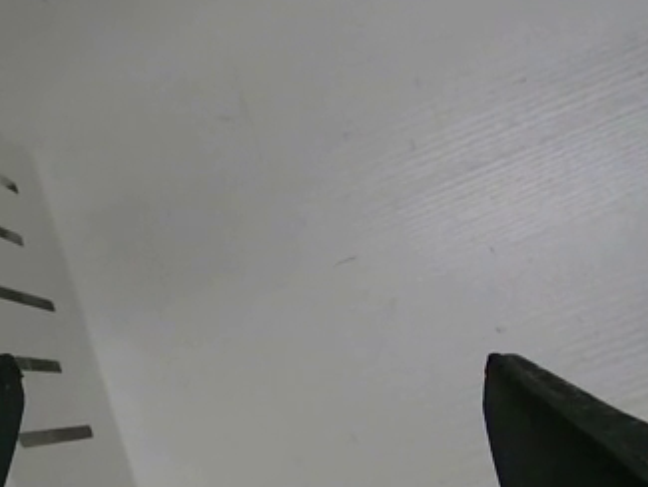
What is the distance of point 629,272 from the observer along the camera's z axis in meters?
0.387

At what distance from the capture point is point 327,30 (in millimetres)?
420

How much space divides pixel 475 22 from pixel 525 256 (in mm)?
125

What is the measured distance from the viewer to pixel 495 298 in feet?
1.275

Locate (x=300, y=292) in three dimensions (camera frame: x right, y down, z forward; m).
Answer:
(-0.013, 0.025, 0.395)

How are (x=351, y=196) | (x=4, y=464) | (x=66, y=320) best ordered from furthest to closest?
(x=351, y=196) → (x=66, y=320) → (x=4, y=464)

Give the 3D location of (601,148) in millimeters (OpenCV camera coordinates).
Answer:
(137, -47, 399)

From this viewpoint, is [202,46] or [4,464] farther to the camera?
[202,46]

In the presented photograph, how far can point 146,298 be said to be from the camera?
1.312 feet

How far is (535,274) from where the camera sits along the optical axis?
390 millimetres

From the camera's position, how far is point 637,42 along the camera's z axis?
0.407 m

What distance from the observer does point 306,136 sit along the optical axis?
0.410 m

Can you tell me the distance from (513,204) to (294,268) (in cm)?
11.4

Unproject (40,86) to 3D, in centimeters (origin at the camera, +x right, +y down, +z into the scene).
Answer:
(-15.6, -8.6, 42.5)

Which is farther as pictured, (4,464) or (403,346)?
(403,346)

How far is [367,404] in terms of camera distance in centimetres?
38.3

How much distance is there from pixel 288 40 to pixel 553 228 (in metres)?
0.168

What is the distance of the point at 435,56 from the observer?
1.356 ft

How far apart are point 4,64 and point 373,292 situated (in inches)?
9.46

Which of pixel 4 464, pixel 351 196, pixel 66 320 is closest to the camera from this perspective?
pixel 4 464

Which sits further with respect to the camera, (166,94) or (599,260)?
(166,94)

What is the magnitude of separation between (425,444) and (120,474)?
5.86 inches

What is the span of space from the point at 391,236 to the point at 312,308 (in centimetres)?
5.4
